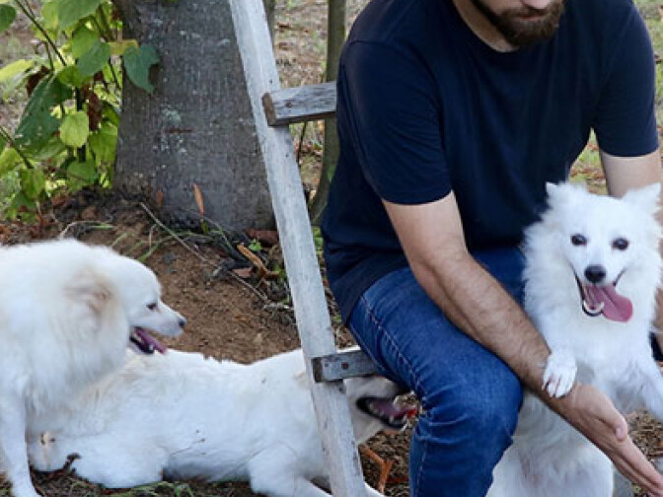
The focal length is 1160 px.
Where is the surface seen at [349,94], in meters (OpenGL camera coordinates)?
(0.04, 0.38, -2.84)

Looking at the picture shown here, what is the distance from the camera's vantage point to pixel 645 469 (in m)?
2.49

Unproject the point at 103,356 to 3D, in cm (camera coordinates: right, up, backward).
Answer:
(-64, -30, -328)

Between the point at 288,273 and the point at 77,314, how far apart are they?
2.12ft

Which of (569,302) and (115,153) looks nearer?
(569,302)

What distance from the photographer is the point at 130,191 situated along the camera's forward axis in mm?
4340

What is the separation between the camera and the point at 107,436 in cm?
343

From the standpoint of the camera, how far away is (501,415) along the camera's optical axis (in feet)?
8.38

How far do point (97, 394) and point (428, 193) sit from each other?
4.45 ft

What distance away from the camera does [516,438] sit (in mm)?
2929

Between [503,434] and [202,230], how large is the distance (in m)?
1.98

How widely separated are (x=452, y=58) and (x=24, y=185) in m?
2.14

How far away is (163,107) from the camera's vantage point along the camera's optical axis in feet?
13.7

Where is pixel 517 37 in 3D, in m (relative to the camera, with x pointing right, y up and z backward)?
(0.44, 0.50, -2.72)

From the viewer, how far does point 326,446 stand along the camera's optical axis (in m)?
2.94

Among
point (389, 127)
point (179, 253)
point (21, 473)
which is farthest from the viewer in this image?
point (179, 253)

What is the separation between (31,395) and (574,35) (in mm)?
1753

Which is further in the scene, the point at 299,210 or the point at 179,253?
the point at 179,253

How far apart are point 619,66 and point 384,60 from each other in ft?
2.05

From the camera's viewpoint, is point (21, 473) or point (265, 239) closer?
point (21, 473)

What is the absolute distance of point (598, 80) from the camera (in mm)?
2906

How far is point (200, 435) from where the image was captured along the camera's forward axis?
345cm

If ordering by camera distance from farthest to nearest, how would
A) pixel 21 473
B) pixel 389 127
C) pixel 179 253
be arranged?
pixel 179 253 > pixel 21 473 > pixel 389 127
